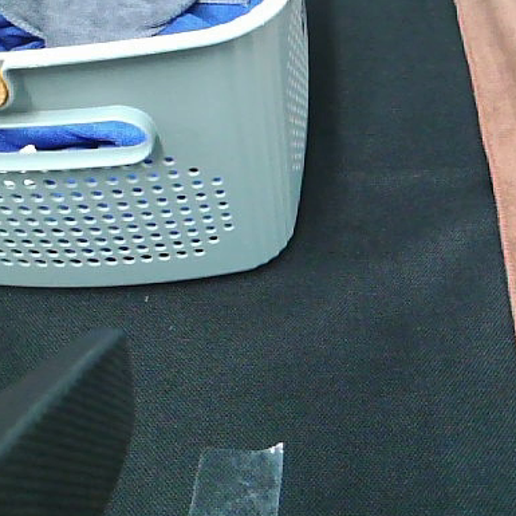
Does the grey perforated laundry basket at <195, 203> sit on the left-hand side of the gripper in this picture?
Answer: yes
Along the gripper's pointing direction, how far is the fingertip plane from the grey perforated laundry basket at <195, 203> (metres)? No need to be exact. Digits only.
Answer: 0.24
